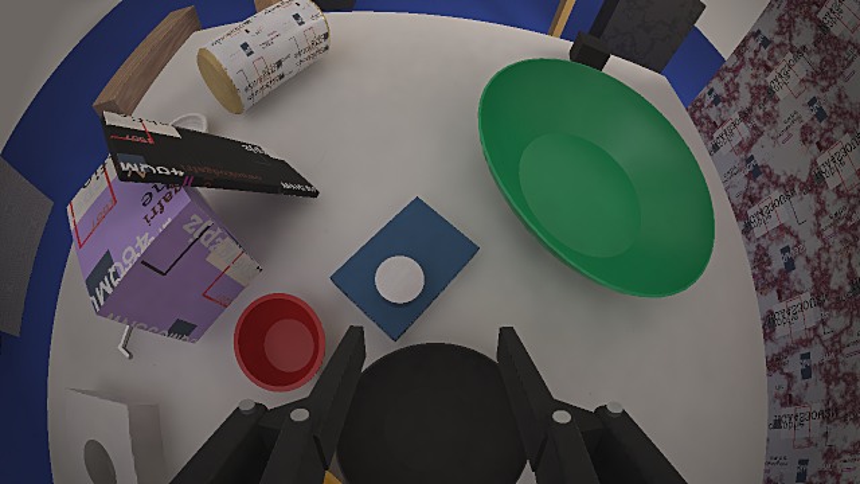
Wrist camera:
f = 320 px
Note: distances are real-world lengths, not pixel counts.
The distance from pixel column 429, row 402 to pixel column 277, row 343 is 0.096 m.
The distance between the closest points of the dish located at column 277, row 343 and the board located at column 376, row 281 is 0.022 m.
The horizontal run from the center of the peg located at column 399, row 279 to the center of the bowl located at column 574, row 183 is 0.172 m.
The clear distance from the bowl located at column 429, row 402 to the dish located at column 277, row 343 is 0.020 m.
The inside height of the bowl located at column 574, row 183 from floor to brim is 0.052 m.
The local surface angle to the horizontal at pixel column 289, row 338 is 0 deg.
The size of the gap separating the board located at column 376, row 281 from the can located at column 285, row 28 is 0.162 m.
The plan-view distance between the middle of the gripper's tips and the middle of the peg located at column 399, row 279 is 0.041 m.
